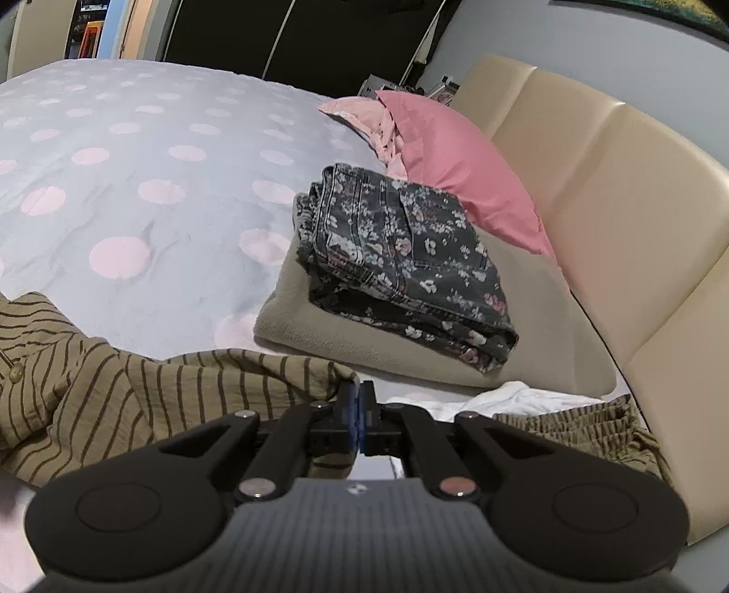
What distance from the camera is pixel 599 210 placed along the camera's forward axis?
688 mm

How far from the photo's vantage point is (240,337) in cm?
28.6

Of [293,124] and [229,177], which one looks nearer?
[229,177]

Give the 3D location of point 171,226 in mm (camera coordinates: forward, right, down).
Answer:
(346, -225, -95)

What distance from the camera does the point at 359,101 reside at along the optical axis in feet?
3.113

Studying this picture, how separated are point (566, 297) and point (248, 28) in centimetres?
226.5

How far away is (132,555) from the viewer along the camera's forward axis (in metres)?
0.032

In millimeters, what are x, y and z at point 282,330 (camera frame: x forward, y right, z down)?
(280, -69, 20)

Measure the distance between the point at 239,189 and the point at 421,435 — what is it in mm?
475

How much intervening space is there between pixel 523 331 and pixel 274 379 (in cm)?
33.4

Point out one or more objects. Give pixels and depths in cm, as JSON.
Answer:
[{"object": "headboard", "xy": [615, 192], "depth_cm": 63.9}]

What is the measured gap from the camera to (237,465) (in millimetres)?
68

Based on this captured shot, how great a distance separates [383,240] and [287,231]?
152 mm

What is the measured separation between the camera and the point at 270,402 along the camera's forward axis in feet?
0.499

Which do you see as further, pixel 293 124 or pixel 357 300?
pixel 293 124

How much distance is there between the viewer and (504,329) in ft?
1.110

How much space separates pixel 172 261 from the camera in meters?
0.311

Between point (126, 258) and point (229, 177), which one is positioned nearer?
point (126, 258)
